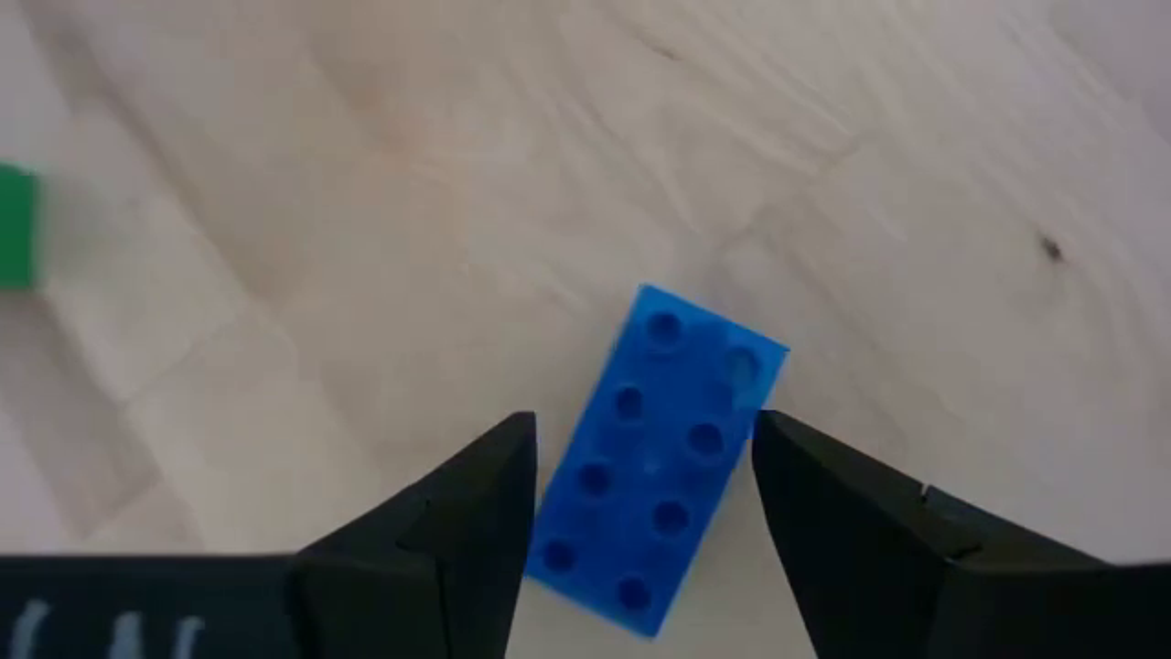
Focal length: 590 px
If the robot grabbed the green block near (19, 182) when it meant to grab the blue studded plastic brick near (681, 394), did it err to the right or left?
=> left
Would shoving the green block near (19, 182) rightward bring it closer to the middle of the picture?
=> yes
